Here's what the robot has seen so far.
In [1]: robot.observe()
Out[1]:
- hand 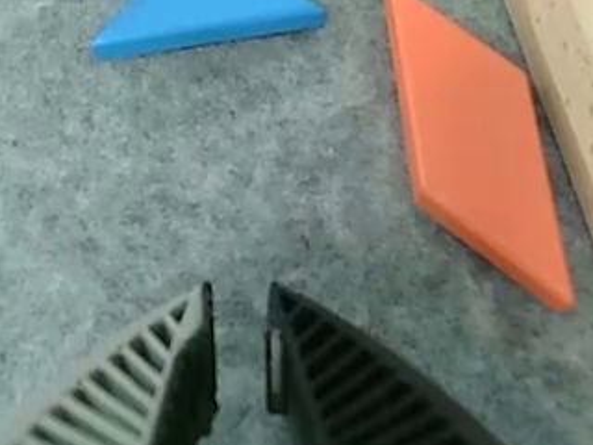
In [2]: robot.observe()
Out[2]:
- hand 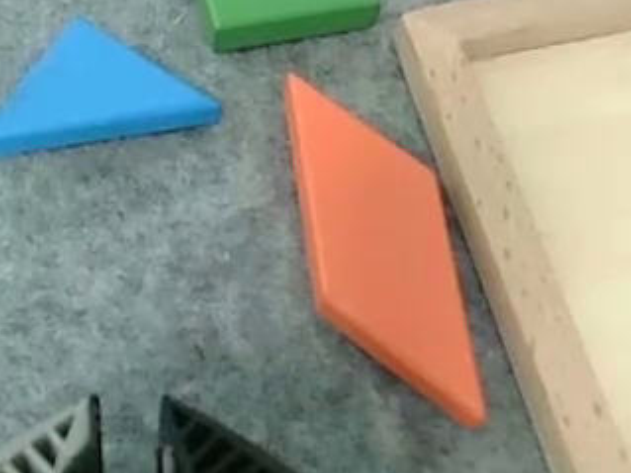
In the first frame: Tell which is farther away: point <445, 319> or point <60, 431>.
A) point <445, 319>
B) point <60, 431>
A
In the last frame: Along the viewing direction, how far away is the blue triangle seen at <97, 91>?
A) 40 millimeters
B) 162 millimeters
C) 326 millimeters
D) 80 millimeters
B
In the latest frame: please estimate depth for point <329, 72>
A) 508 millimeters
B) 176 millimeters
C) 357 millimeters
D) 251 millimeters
B
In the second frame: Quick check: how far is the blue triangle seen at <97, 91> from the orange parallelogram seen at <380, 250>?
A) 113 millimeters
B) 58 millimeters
B
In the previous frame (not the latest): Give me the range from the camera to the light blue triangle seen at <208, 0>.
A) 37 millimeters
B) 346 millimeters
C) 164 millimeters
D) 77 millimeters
C
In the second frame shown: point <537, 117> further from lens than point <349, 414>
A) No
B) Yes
B
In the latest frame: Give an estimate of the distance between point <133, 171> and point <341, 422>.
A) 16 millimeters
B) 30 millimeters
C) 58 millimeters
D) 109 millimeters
C
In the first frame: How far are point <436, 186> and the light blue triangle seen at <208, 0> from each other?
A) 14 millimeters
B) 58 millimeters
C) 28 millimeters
B
